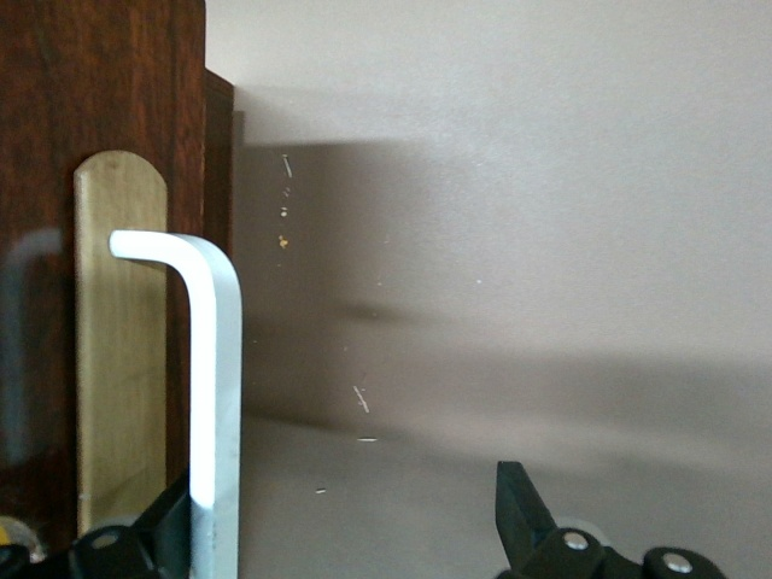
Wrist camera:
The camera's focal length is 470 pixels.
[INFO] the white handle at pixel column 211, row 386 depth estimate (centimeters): 12
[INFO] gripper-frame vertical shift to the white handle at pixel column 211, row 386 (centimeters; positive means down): -4
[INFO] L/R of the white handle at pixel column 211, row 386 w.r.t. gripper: left
